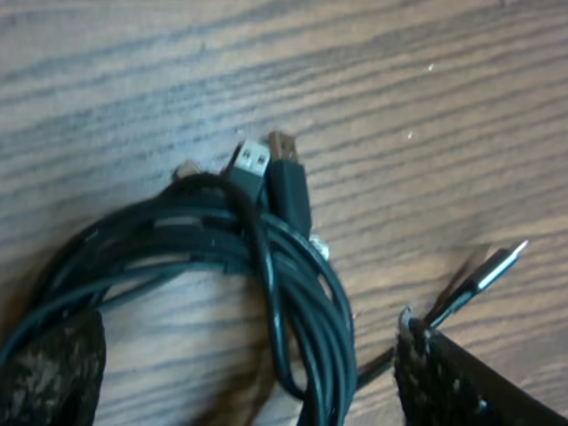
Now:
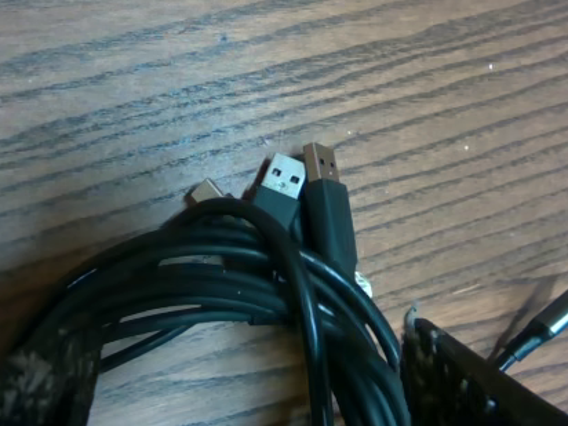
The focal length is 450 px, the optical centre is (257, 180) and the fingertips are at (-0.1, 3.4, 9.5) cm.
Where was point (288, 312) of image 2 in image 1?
[251, 259]
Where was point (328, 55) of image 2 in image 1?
[291, 60]
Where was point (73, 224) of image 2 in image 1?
[82, 196]
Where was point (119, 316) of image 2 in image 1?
[121, 267]
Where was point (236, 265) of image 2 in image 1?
[212, 225]
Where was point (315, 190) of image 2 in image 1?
[277, 169]
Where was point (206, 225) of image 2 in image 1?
[187, 196]
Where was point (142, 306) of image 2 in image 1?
[138, 255]
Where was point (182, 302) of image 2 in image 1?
[169, 254]
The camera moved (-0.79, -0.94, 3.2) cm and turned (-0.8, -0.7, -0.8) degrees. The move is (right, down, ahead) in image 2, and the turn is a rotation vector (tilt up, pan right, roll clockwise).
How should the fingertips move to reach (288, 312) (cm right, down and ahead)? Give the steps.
Same point in image 1: (251, 259)
Lens distortion: small
Corrected for the turn = (251, 259) rotated by (0.8, 0.7, 0.8) degrees = (255, 252)
Shift in y = 252 - 312 = -60 px
Pixels from centre = 252 - 180 = 72 px
Depth = (focal length * move down - pixels from centre * move ahead) / shift = (450 * (-0.94) - 72 * 3.2) / (-60) = (-423 - 230.4) / (-60) = -653.4 / (-60) = 10.9 cm
Right of the camera = (x - centre x) * depth / focal length = (288 - 257) * 10.9 / 450 = 0.8 cm
Down from the camera = (y - centre y) * depth / focal length = (312 - 180) * 10.9 / 450 = 3.2 cm
Offset = (right, down, depth) - fingertips = (0.8, 3.2, 10.9) - (-0.1, 3.4, 9.5) = (0.9, -0.2, 1.4) cm
If I closed now, would that point be between the fingertips? maybe
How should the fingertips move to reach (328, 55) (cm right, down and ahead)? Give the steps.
Same point in image 1: (291, 60)
Lens distortion: small
Corrected for the turn = (291, 60) rotated by (0.8, 0.7, 0.8) degrees = (298, 54)
Shift in x = 298 - 328 = -30 px
Pixels from centre = 298 - 257 = 41 px
Depth = (focal length * move right - pixels from centre * move ahead) / shift = (450 * (-0.79) - 41 * 3.2) / (-30) = (-355.5 - 131.2) / (-30) = -486.7 / (-30) = 16.2 cm
Right of the camera = (x - centre x) * depth / focal length = (328 - 257) * 16.2 / 450 = 2.6 cm
Down from the camera = (y - centre y) * depth / focal length = (55 - 180) * 16.2 / 450 = -4.5 cm
Offset = (right, down, depth) - fingertips = (2.6, -4.5, 16.2) - (-0.1, 3.4, 9.5) = (2.7, -7.9, 6.7) cm
If I closed now, would that point be between the fingertips? no
